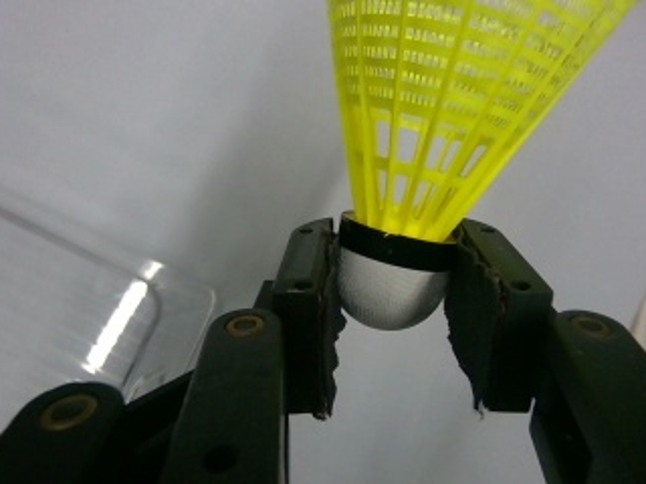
- Does the yellow skirt at (449,111) sit beyond the 4 centimeters mark from the camera? Yes or no?
- yes
- How far from the camera would you say the cork at (388,289) is in centimeters? Roughly is fine. Use a full sentence.
- The cork at (388,289) has a depth from the camera of 9 centimeters.
- From this vantage point, how far off is pixel (598,144) in centimeters? Roughly is fine. Use a full sentence.
- From the viewpoint of this photo, pixel (598,144) is 23 centimeters away.
